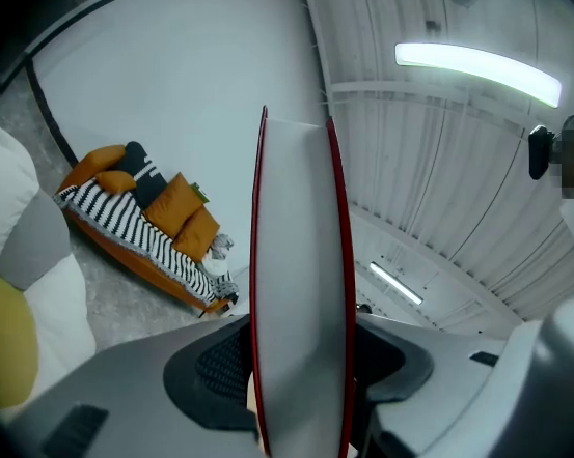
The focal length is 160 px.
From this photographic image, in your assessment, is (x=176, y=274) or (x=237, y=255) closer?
(x=176, y=274)

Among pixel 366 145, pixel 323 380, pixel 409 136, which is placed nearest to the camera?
pixel 323 380

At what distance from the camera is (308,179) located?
102 mm

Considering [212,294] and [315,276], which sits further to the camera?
[212,294]

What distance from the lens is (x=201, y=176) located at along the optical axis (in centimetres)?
146.8

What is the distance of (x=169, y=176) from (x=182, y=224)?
467 millimetres

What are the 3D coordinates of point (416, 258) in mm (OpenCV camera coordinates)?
(2098, 466, 2029)

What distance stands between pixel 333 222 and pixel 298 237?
0.03 metres

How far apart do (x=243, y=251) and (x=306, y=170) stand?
7.401ft

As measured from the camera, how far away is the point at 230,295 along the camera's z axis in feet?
4.99

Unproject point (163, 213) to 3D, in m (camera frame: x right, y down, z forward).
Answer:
(-1.046, -0.136, 1.159)

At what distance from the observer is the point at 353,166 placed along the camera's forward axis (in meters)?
2.23

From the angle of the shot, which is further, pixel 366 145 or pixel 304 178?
pixel 366 145

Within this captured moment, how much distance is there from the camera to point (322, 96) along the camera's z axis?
1.67m

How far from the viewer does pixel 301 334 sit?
0.08 m

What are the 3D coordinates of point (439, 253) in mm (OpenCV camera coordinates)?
(2129, 322, 1602)

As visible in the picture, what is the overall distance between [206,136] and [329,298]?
67.62 inches

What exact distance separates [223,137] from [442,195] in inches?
95.00

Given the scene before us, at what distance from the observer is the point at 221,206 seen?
5.713 ft

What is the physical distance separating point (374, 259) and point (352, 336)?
11.880ft

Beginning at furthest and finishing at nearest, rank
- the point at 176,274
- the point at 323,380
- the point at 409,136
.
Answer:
the point at 409,136
the point at 176,274
the point at 323,380

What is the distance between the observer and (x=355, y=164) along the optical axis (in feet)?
7.12

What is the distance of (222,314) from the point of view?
78.07 inches
